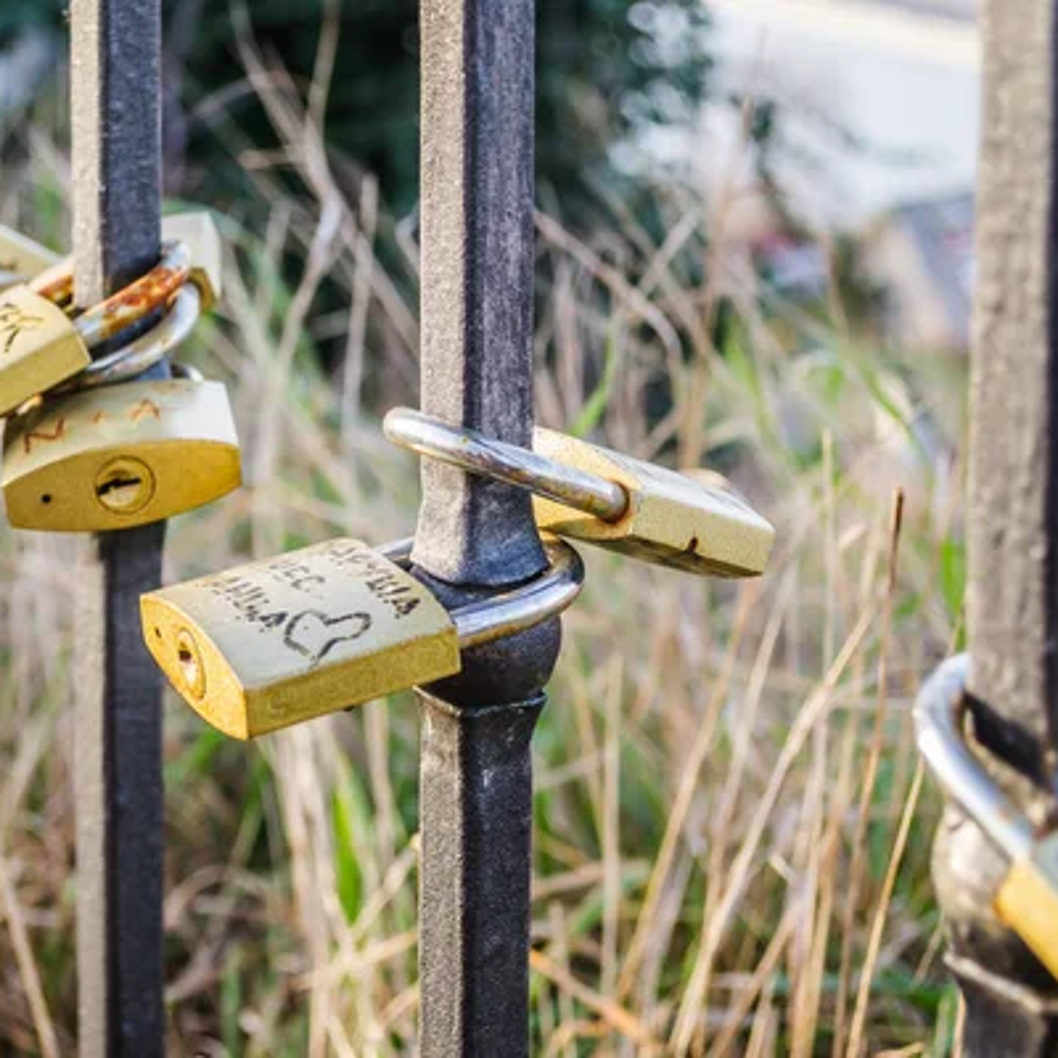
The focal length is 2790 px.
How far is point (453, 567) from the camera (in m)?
0.390
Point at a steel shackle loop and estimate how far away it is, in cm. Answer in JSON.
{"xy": [506, 464], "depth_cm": 37.1}
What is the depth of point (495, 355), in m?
0.385
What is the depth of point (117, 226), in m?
0.448
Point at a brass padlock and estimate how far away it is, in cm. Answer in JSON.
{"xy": [326, 630], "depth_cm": 37.0}
